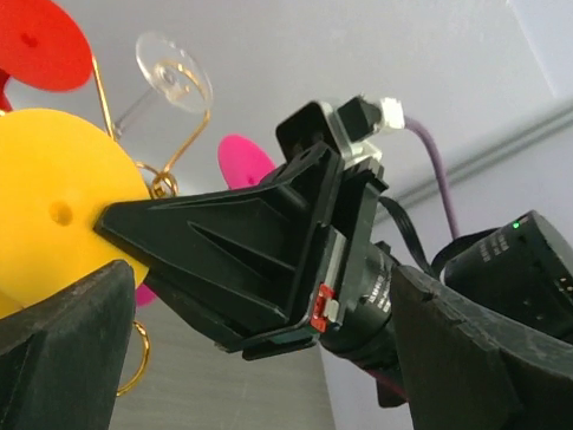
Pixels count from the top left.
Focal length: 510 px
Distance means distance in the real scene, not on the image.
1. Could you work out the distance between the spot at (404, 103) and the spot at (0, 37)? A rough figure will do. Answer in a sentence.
The spot at (404, 103) and the spot at (0, 37) are 64cm apart.
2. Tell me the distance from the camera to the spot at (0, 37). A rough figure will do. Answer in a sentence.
The camera's distance to the spot at (0, 37) comes out to 26cm.
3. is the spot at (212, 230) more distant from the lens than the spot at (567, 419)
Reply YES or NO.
YES.
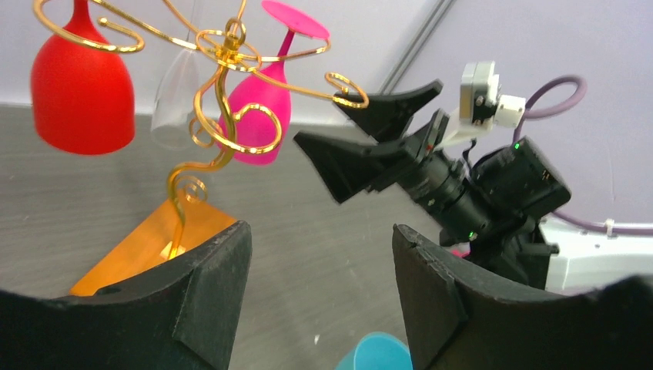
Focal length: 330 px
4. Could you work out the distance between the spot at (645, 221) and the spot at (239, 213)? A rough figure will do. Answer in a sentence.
The spot at (645, 221) and the spot at (239, 213) are 74cm apart.
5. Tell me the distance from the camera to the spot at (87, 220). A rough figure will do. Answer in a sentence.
The camera's distance to the spot at (87, 220) comes out to 44cm.
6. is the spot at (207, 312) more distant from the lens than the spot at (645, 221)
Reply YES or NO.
NO.
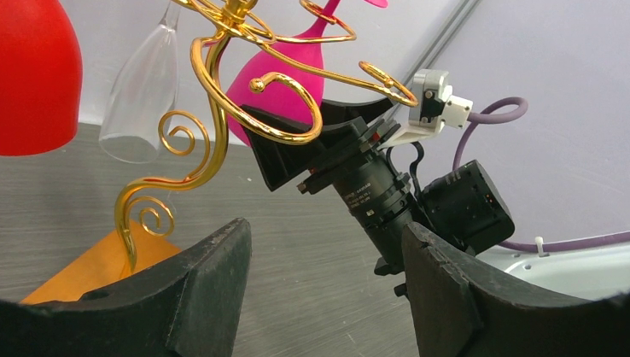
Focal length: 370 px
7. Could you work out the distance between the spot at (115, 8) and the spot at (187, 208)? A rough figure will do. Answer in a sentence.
The spot at (115, 8) and the spot at (187, 208) are 29cm apart.
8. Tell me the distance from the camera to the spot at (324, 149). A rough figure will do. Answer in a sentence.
The camera's distance to the spot at (324, 149) comes out to 30cm.
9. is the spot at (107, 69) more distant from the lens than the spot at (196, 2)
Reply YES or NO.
YES.
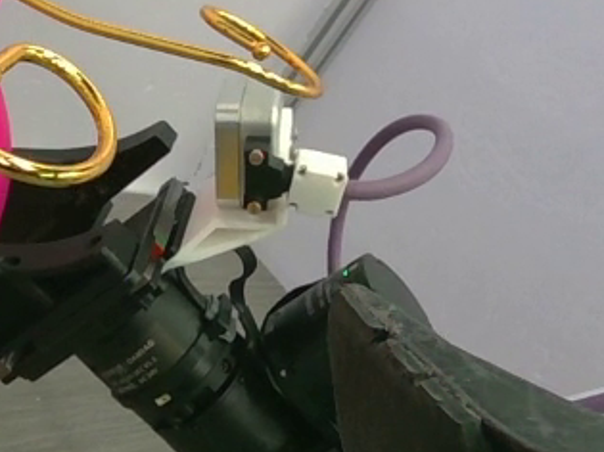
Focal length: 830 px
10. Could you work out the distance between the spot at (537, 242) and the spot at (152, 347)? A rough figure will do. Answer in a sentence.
The spot at (537, 242) and the spot at (152, 347) are 60cm apart.
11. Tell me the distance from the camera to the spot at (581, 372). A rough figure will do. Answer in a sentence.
The camera's distance to the spot at (581, 372) comes out to 82cm.
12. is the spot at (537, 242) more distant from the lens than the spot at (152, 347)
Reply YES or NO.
YES.
